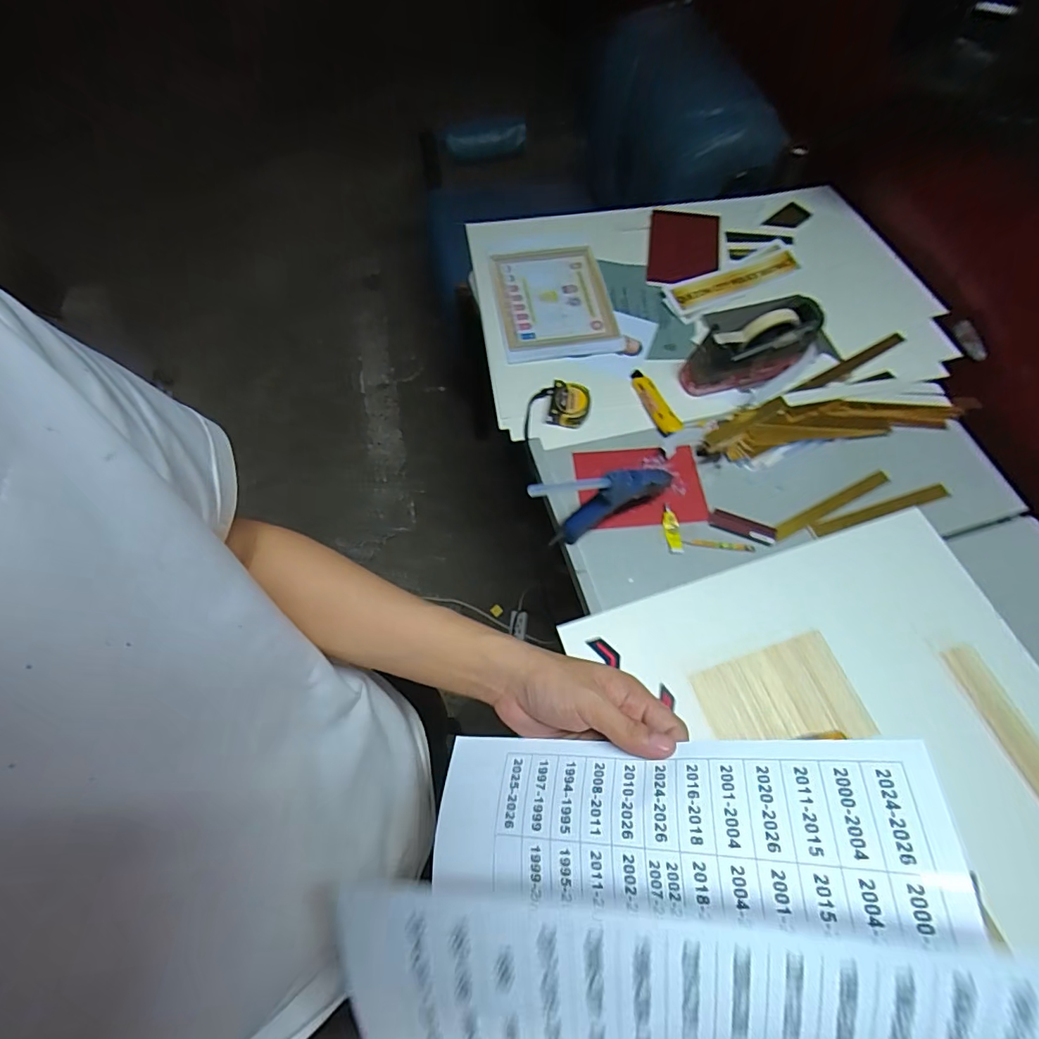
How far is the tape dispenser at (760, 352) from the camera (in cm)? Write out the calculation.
Edge pixels: (684, 362), (822, 332)
Actual size across the view: about 23.0 cm
Size in the image = sqrt((822 - 684)^2 + (362 - 332)^2) = 141 px
Focal length: about 510 px
Depth = focal length * actual size / size in the image = 510 * 23.0 / 141 = 83.2 cm
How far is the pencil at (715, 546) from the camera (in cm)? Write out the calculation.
Edge pixels: (683, 542), (755, 549)
Actual size across the view: about 10.6 cm
Size in the image = sqrt((755 - 683)^2 + (549 - 542)^2) = 72 px
Depth = focal length * actual size / size in the image = 510 * 10.6 / 72 = 75.1 cm
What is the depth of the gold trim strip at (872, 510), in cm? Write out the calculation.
Edge pixels: (812, 533), (947, 489)
Actual size across the view: about 21.4 cm
Size in the image = sqrt((947 - 812)^2 + (533 - 489)^2) = 142 px
Depth = focal length * actual size / size in the image = 510 * 21.4 / 142 = 76.9 cm
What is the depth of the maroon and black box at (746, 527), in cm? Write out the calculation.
Edge pixels: (708, 516), (777, 539)
Actual size across the view: about 10.7 cm
Size in the image = sqrt((777 - 708)^2 + (539 - 516)^2) = 73 px
Depth = focal length * actual size / size in the image = 510 * 10.7 / 73 = 74.8 cm
